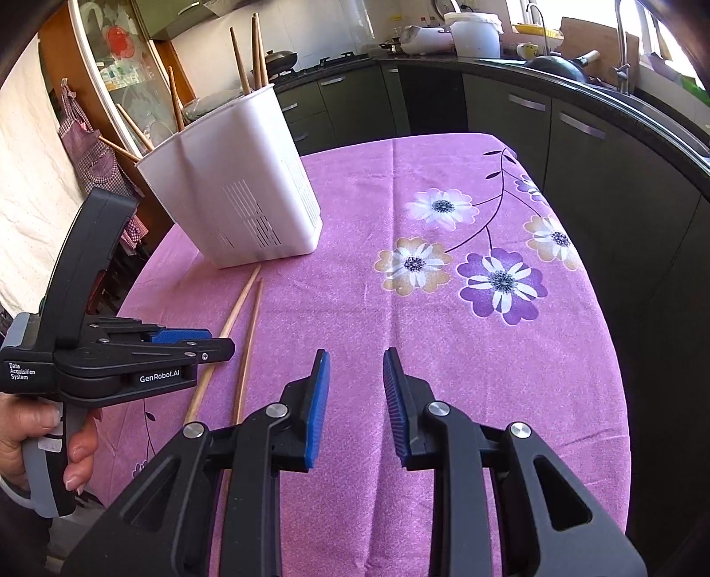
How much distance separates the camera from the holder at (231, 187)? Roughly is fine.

around 0.20 m

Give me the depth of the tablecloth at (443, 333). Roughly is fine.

around 0.18 m

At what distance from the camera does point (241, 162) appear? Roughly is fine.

around 0.18 m

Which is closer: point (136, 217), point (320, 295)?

point (320, 295)

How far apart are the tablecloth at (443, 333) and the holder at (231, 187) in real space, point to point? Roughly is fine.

around 0.20 m

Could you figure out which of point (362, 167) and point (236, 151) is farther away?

point (362, 167)

